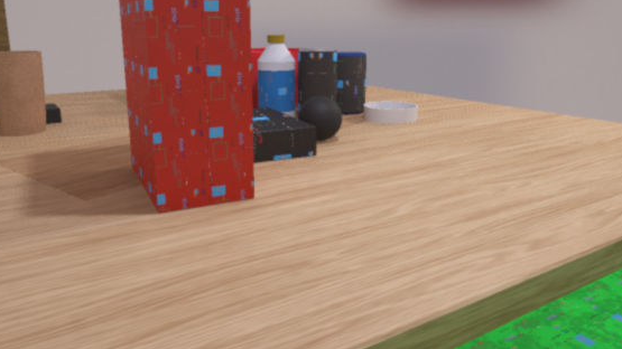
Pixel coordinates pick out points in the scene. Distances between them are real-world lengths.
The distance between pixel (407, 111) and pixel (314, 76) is 6 inches.
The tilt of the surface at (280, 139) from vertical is 0°.
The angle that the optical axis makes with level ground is 17°.
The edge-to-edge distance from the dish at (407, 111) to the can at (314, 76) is 2 inches.
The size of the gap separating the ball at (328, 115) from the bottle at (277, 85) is 5 inches.
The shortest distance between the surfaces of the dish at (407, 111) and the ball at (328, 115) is 5 inches.
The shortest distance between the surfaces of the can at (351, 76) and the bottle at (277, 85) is 3 inches.
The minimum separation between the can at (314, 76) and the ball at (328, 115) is 4 inches.
